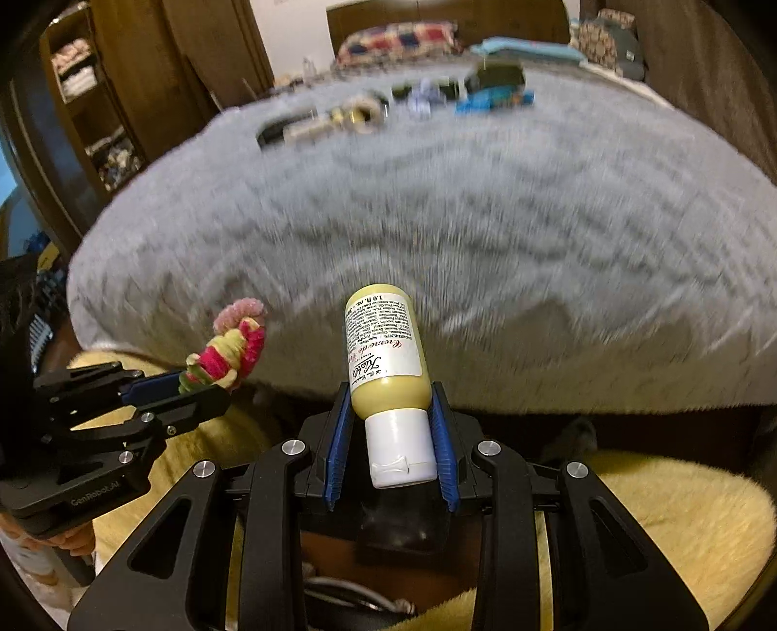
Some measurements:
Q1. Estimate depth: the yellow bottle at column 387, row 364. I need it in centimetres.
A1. 9.8 centimetres

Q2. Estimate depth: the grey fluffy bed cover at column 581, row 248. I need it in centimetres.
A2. 12.5 centimetres

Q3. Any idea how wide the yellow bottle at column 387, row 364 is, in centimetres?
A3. 2.7 centimetres

